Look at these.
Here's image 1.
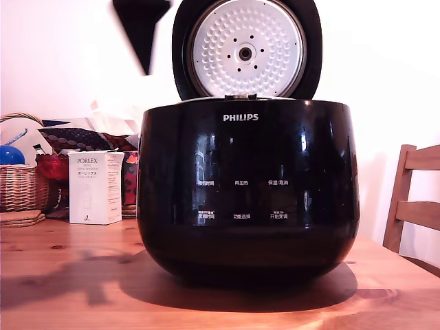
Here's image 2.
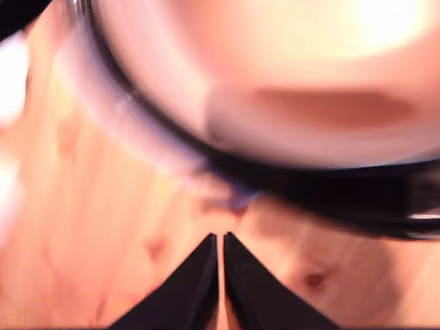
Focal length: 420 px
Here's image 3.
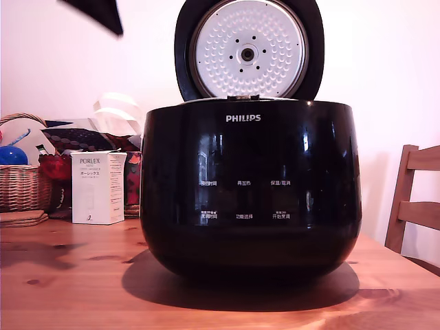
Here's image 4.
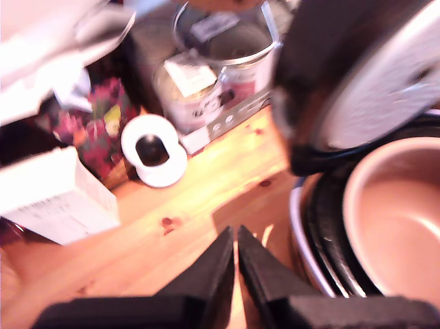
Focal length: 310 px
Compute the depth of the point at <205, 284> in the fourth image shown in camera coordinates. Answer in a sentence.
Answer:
Its depth is about 0.085 m.
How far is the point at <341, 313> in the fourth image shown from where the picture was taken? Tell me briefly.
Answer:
0.053 m, roughly.
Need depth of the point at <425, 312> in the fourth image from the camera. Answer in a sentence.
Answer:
I'd estimate 0.053 m.
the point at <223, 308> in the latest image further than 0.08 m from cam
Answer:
Yep.
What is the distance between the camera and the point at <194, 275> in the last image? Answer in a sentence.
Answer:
It's 0.091 m away.
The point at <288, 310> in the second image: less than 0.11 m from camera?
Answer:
Yep.
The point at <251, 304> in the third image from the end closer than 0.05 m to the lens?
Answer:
Nope.
